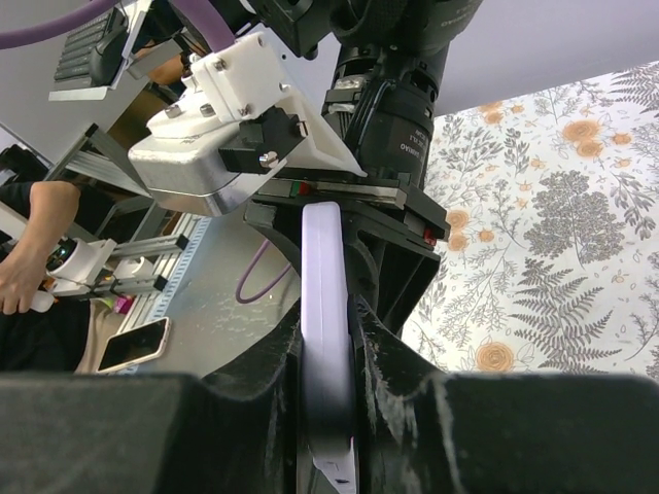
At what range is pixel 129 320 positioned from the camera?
2.738 feet

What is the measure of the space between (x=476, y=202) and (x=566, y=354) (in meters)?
0.25

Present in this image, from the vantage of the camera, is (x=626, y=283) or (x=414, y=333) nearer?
(x=626, y=283)

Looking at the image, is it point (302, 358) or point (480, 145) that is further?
point (480, 145)

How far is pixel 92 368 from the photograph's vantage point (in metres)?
0.87

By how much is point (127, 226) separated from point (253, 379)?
276.9 centimetres

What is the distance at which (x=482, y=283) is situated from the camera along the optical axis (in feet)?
1.67

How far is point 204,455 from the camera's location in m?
0.03

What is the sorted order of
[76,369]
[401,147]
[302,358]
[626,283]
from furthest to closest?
[76,369]
[626,283]
[401,147]
[302,358]

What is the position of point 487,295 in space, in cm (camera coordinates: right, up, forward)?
(19.0, -5.5, 49.5)

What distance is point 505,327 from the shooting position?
46.3 centimetres

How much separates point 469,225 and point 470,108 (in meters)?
0.33

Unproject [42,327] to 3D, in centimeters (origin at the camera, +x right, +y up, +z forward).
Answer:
(-65.2, -17.1, 89.3)

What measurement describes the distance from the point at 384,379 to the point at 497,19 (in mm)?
739

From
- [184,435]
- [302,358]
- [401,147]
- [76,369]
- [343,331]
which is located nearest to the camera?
[184,435]

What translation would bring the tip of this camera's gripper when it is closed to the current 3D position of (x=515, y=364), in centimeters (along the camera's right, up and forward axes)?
(19.9, -10.4, 28.6)

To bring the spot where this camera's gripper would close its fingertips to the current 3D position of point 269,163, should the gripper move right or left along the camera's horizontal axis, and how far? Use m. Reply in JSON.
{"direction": "left", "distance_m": 0.018}

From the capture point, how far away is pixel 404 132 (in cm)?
19.0

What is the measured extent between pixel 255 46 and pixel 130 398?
102 millimetres

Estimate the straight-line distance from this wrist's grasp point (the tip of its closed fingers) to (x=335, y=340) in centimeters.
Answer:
4.5

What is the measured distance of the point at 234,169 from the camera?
0.12 m

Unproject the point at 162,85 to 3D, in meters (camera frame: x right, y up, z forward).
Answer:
(-0.717, 0.692, 1.674)

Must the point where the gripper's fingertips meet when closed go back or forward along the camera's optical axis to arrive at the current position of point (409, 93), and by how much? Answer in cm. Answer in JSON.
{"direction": "forward", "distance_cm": 4.2}

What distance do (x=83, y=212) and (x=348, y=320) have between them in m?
2.90

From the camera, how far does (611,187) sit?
1.647 ft

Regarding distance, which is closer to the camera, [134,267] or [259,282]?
[259,282]

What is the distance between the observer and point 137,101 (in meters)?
2.82
